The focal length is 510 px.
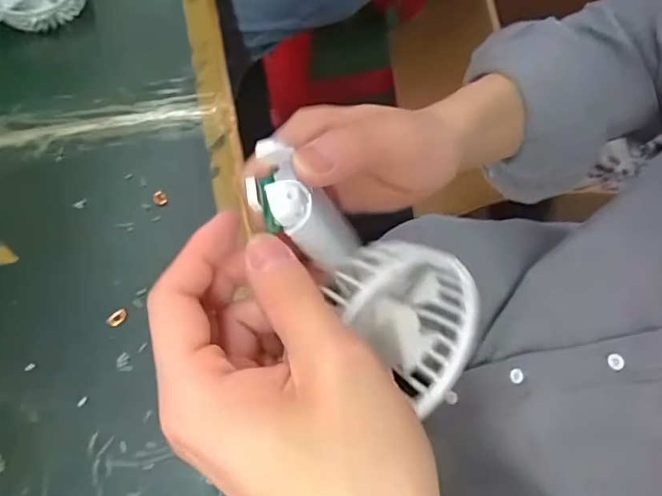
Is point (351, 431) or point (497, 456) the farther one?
point (497, 456)

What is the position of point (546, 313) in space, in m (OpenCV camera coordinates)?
(0.167, 0.049, 0.420)

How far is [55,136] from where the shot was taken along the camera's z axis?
0.422m

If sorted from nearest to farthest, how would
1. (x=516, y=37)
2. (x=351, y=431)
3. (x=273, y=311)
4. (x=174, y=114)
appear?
1. (x=351, y=431)
2. (x=273, y=311)
3. (x=516, y=37)
4. (x=174, y=114)

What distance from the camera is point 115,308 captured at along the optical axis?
1.263 ft

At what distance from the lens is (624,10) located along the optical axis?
346 mm

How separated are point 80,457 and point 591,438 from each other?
35.1 centimetres

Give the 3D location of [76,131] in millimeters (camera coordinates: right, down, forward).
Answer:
(-223, -102, 425)

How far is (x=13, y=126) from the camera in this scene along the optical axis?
424 millimetres

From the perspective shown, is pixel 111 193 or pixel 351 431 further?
pixel 111 193

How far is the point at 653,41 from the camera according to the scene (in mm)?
340

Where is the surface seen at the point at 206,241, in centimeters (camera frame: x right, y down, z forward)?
(-4.7, -0.3, 18.8)

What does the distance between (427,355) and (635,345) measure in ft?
0.591

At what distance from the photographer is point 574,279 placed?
0.401 m

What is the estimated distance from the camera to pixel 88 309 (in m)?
0.383

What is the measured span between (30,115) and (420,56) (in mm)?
734

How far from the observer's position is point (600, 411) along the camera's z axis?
0.380 meters

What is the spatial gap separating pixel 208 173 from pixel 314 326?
0.284m

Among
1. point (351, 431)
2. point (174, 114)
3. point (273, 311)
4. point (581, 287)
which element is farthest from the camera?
point (174, 114)

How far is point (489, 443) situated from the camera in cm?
42.2

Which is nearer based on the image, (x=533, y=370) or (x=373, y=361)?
(x=373, y=361)

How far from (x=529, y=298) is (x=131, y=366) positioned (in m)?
0.313

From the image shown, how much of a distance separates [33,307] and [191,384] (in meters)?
0.285
